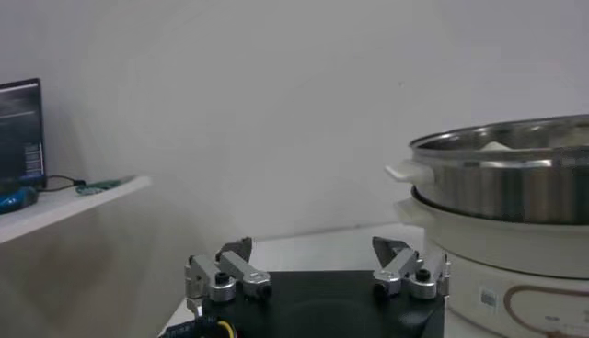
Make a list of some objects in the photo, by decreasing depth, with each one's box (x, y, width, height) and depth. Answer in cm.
- blue computer mouse: [0, 186, 39, 28], 46.0 cm
- white electric cooker: [387, 116, 202, 222], 29.7 cm
- stainless steel steamer pot: [387, 115, 202, 110], 27.7 cm

